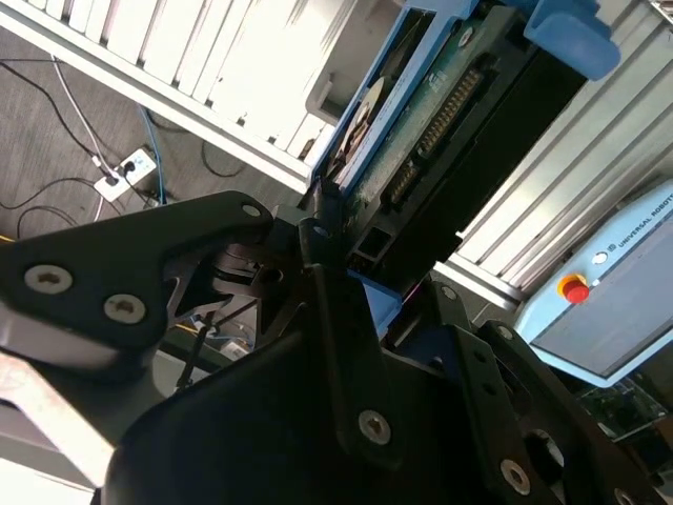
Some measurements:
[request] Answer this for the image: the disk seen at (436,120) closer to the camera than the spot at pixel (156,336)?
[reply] no
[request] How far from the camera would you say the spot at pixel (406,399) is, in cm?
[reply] 8.2 centimetres
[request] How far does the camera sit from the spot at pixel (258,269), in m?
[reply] 0.110 metres
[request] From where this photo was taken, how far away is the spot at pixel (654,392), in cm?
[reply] 182.0 centimetres
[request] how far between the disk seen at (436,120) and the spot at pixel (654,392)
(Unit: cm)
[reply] 230.0 centimetres
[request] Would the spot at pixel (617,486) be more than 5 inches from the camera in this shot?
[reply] no
